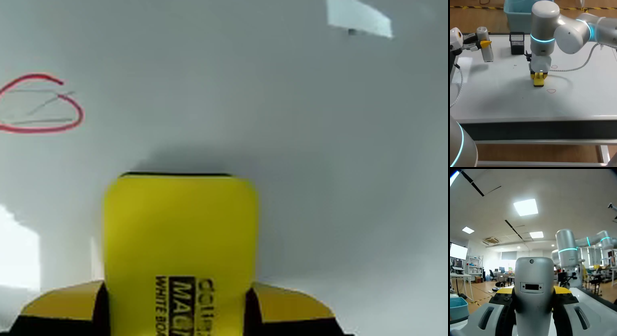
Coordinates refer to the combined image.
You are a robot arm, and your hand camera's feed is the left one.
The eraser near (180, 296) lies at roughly 9.5 centimetres from the camera.
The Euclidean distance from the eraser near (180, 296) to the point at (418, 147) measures 13.1 centimetres.
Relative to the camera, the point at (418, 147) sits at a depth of 14.9 centimetres.
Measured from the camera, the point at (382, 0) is 14.4 centimetres away.
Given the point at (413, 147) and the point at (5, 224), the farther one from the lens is the point at (413, 147).
